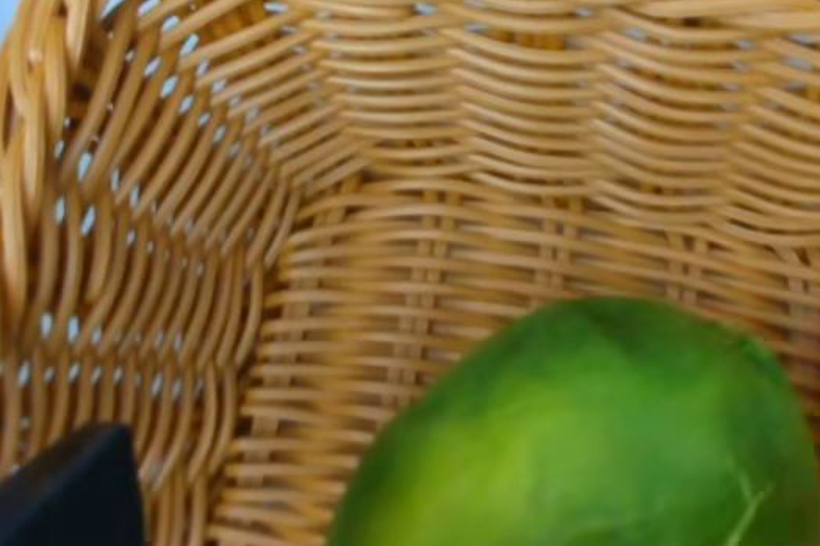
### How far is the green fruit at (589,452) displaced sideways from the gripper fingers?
Right 12 mm

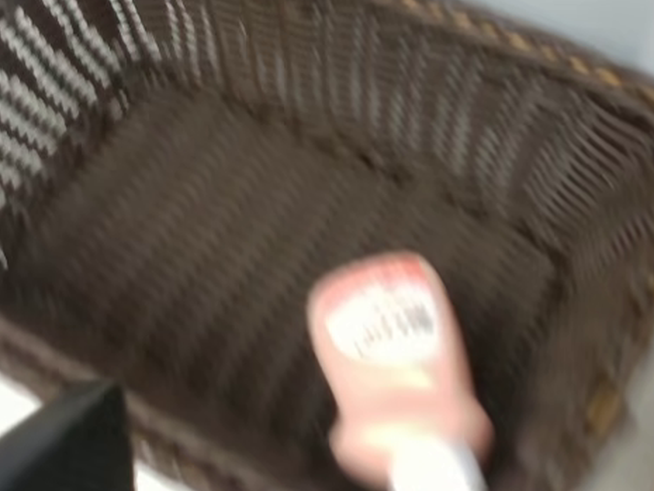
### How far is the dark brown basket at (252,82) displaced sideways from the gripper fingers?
Left 84 mm

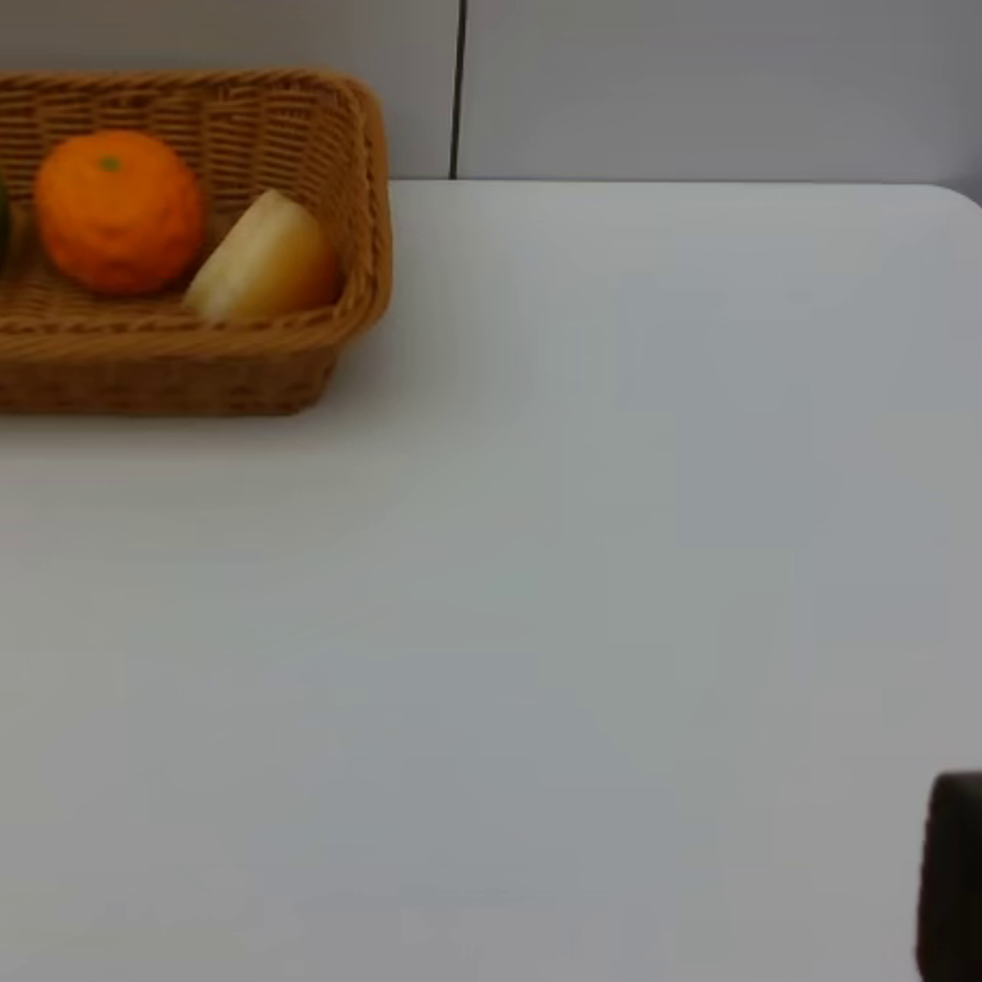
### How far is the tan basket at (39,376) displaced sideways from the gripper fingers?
Left 143 mm

